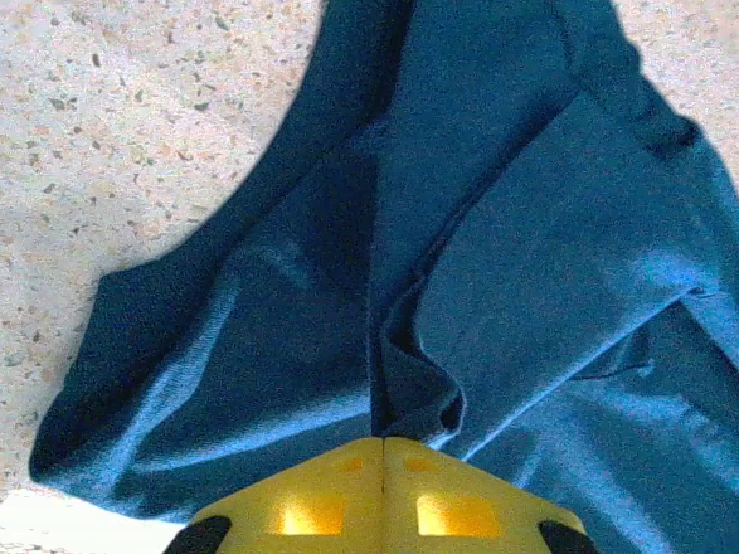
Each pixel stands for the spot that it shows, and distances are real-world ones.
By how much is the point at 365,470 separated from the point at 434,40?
160mm

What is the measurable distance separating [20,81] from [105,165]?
0.03 meters

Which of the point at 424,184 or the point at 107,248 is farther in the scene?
the point at 424,184

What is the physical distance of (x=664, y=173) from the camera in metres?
0.23

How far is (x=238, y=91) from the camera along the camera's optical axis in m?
0.15

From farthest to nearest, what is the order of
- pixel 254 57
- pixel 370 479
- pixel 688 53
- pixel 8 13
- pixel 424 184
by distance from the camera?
pixel 688 53
pixel 424 184
pixel 254 57
pixel 8 13
pixel 370 479

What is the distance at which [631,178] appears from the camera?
216 mm

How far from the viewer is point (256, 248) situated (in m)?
0.15

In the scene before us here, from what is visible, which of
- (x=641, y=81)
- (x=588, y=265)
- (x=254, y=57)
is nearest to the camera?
(x=254, y=57)

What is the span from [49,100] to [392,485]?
129 millimetres

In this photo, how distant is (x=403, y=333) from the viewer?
0.511 feet

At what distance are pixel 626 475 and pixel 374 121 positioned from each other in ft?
0.72

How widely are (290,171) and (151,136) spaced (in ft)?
0.14

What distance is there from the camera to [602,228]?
8.12 inches

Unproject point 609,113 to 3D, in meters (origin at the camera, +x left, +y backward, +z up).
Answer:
(-0.112, -0.226, 0.076)

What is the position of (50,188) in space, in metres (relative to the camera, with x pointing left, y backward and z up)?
(0.084, -0.130, 0.023)

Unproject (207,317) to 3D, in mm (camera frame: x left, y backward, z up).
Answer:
(47, -143, -12)

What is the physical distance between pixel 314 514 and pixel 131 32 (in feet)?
0.44

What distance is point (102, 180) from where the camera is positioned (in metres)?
0.14

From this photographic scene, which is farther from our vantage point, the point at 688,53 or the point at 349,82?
the point at 688,53

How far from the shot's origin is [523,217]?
194 mm

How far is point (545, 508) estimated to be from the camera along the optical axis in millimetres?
65
